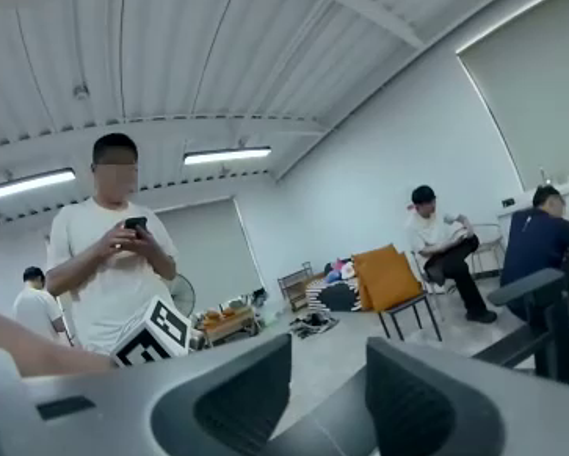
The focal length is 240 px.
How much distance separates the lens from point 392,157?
2.923 meters

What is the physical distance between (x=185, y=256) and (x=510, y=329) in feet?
15.292

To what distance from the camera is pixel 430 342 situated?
63.72 inches

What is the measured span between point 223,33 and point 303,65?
97.8 cm

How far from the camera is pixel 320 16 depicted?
1662 mm

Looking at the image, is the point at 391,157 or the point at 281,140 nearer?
the point at 391,157

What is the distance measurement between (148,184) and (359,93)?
145.78 inches

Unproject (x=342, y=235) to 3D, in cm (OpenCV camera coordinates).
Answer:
(100.6, 14.3, 403.9)

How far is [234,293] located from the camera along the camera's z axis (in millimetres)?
4548

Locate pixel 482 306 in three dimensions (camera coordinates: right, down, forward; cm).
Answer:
(156.2, 66.6, 145.2)

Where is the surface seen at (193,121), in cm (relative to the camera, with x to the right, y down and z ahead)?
(-112.0, -125.1, 267.6)

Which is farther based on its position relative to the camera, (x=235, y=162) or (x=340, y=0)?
(x=235, y=162)

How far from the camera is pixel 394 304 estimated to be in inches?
64.14

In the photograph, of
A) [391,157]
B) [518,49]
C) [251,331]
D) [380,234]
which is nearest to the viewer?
[518,49]

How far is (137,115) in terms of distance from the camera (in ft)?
7.480

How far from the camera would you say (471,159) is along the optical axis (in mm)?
2091

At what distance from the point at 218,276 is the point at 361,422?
173.44 inches

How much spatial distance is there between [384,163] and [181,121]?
2.694m

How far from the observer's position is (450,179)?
2345mm

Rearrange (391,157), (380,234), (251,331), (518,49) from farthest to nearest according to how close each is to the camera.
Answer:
(251,331) → (380,234) → (391,157) → (518,49)

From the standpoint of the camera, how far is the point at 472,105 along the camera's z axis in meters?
1.918

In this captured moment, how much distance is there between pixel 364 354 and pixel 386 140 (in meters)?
2.705

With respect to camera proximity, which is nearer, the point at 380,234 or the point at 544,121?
the point at 544,121
